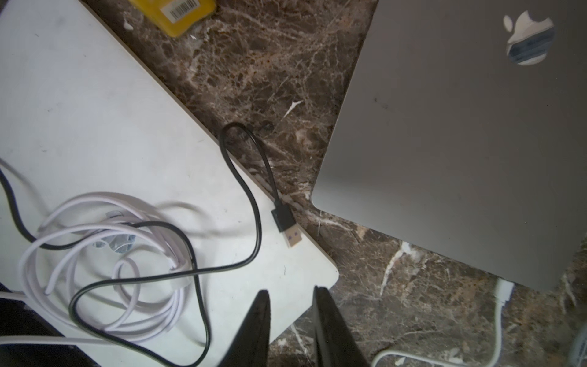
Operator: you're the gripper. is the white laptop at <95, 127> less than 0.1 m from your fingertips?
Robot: no
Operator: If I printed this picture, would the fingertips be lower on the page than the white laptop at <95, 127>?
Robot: yes
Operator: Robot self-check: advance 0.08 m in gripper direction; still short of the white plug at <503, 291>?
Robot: no
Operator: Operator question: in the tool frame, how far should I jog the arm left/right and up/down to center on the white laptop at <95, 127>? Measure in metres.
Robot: left by 0.147 m, up by 0.054 m
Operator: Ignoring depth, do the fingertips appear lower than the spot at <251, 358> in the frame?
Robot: no
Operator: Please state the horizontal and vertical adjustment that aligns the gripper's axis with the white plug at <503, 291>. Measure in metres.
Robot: right by 0.174 m, down by 0.063 m
